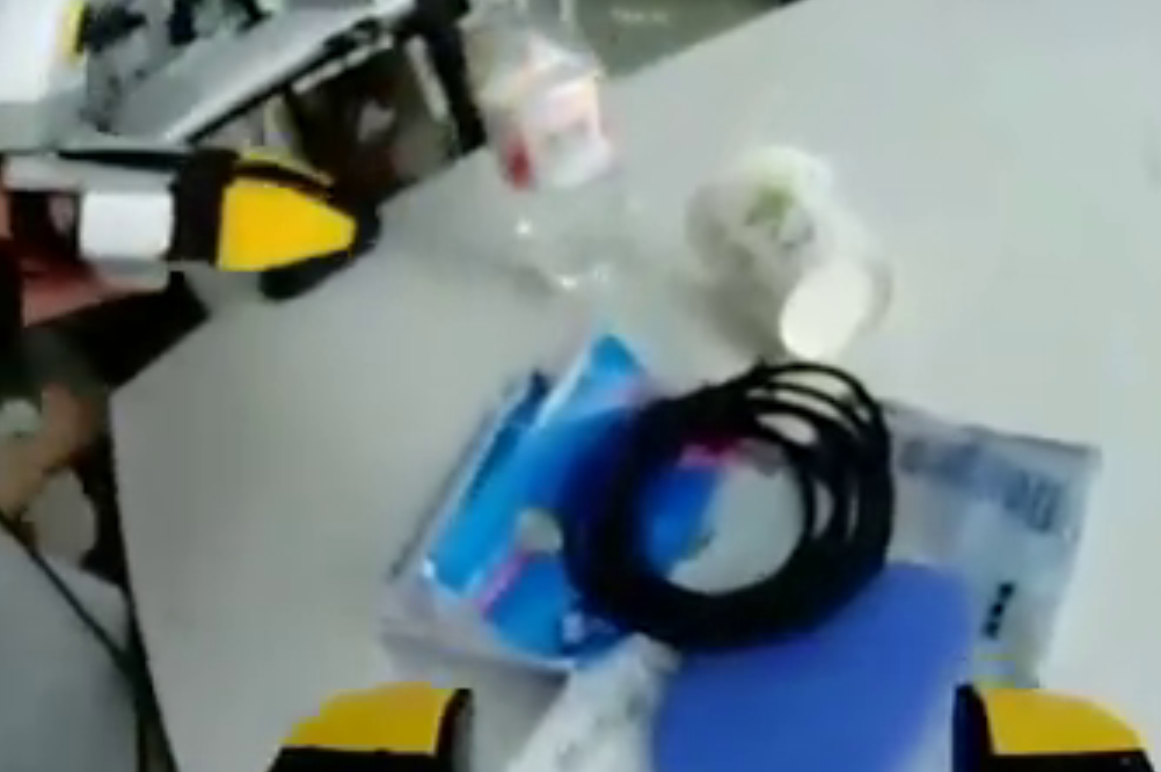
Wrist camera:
Would you mind estimating how wide the white paper cup at x=780, y=241 is? 0.060 m.
Actual length of the white paper cup at x=780, y=241, please. 0.092 m.
